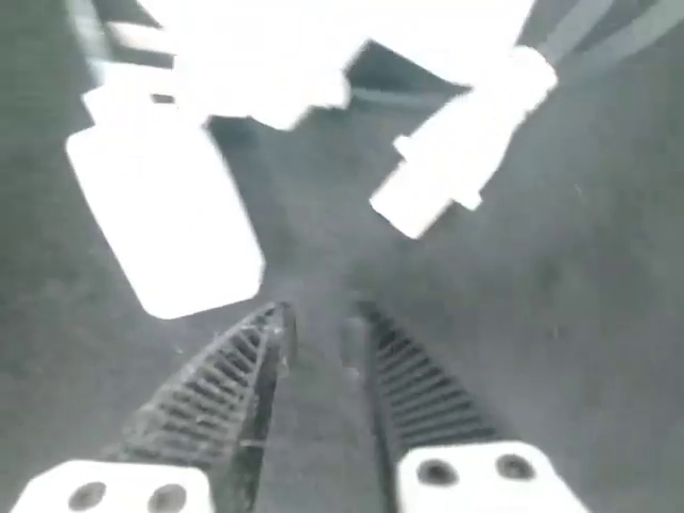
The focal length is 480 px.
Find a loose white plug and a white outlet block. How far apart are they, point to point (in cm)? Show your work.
Loose white plug: at (461, 144), depth: about 12.3 cm
White outlet block: at (166, 230), depth: about 12.6 cm
Difference in the image plane: about 7.9 cm
Depth difference = 12.6 - 12.3 = 0.3 cm
Distance = sqrt(difference in the image plane^2 + depth difference^2) = sqrt(7.9^2 + 0.3^2) = 7.9 cm
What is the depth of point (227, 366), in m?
0.102
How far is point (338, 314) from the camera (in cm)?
15.3
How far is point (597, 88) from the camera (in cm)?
13.0
